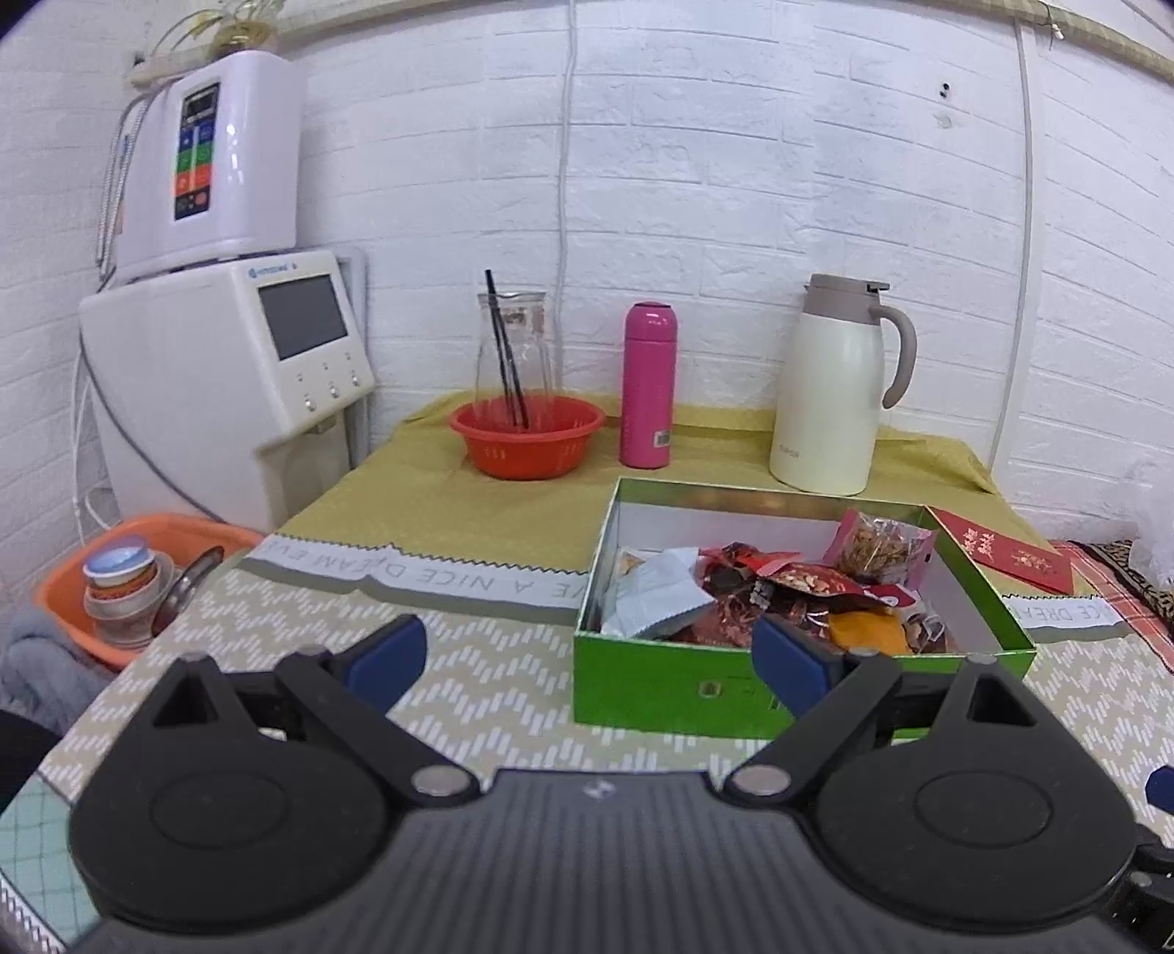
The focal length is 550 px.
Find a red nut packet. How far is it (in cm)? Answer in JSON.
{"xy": [1041, 568], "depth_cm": 45.2}
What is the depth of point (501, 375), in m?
0.600
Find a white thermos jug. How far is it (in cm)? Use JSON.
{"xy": [833, 365], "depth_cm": 57.6}
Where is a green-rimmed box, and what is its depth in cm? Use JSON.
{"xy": [629, 684], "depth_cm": 27.8}
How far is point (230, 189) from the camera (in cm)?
46.5
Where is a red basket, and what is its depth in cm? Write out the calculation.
Position in the image: (519, 455)
Edge pixels: (465, 444), (591, 434)
Size in the image = sqrt((591 - 465)^2 + (444 - 434)^2) = 126 px
Physical size ≈ 14.4 cm
Depth = focal length * physical size / size in the image = 550 * 14.4 / 126 = 62.9 cm
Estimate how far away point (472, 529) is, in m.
0.505
